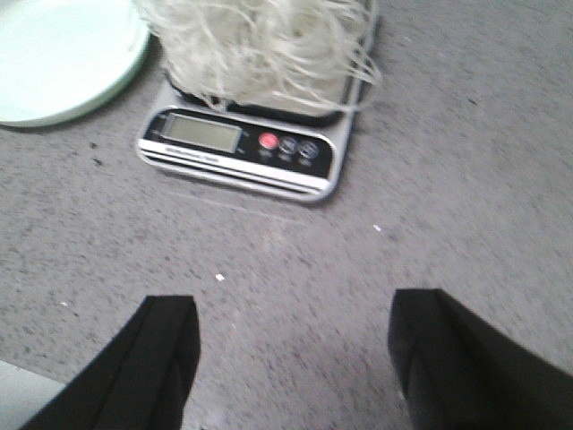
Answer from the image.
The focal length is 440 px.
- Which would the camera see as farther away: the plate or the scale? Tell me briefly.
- The plate is more distant.
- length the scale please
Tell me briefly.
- Looks like 149mm.
